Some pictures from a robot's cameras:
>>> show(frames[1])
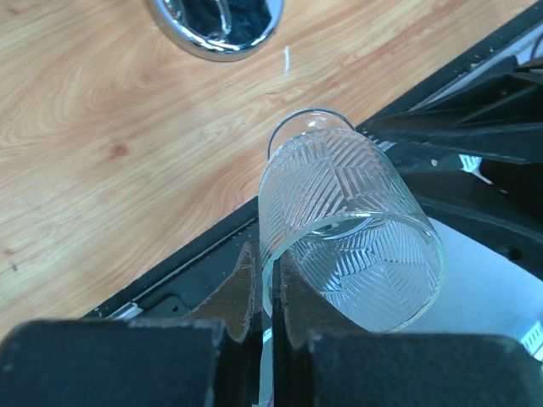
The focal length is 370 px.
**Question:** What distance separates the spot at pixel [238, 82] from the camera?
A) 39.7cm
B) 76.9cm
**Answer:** A) 39.7cm

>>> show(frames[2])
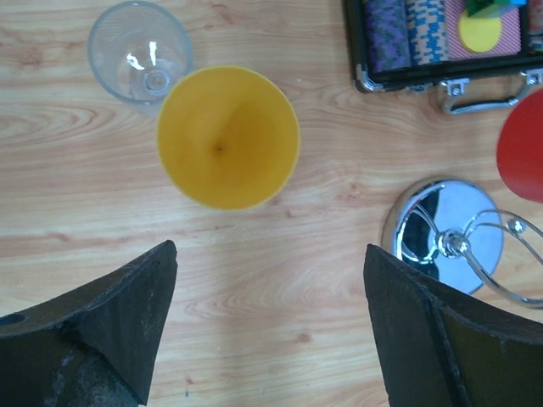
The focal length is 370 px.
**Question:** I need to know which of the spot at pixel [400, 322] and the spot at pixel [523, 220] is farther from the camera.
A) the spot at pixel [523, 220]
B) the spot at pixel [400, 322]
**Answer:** A) the spot at pixel [523, 220]

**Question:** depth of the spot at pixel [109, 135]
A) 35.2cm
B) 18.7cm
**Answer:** A) 35.2cm

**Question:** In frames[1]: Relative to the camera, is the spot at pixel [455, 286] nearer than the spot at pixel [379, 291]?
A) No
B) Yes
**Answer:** A) No

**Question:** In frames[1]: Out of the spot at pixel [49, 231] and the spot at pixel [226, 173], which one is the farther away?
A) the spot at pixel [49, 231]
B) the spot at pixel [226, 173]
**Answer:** B) the spot at pixel [226, 173]

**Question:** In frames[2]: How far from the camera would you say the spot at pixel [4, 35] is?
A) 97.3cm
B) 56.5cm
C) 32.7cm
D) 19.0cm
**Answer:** C) 32.7cm

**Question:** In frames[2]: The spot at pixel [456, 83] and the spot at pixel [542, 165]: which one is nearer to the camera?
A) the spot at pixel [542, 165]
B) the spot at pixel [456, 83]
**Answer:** A) the spot at pixel [542, 165]

